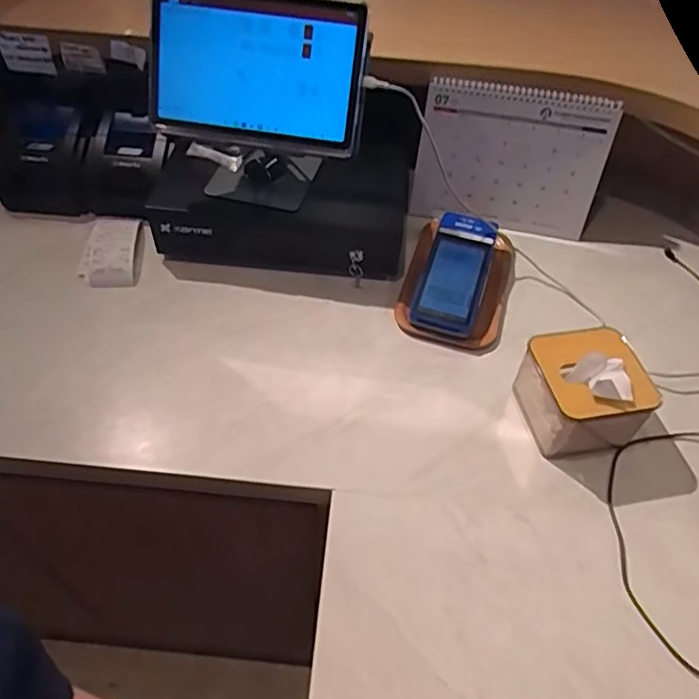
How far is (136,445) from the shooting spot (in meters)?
0.635

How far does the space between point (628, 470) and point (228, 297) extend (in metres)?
0.520

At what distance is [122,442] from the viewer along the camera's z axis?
0.638m

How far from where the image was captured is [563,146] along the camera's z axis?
2.677 feet

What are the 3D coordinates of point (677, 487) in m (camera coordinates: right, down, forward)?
(0.358, 0.150, 0.636)

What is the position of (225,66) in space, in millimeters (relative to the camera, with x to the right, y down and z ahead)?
(-150, -342, 705)

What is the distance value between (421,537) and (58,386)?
452 mm

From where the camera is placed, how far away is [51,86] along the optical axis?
89.3 cm

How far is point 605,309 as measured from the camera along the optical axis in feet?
2.675

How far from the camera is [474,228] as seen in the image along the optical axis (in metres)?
0.802

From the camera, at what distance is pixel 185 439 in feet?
2.111

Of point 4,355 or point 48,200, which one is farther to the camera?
point 48,200

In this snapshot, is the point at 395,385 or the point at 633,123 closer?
the point at 395,385

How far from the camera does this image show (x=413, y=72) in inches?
31.13

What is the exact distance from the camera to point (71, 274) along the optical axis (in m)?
0.795

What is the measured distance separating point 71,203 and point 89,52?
0.209 m

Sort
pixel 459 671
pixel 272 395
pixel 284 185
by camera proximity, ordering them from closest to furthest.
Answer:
pixel 459 671, pixel 272 395, pixel 284 185

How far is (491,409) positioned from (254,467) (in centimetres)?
28.1

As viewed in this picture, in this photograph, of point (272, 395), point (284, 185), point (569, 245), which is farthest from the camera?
point (569, 245)

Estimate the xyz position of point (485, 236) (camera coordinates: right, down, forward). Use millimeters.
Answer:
(186, -155, 796)

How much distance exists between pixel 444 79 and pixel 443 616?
0.669 meters

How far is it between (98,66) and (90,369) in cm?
44.9

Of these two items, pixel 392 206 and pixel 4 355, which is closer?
pixel 4 355
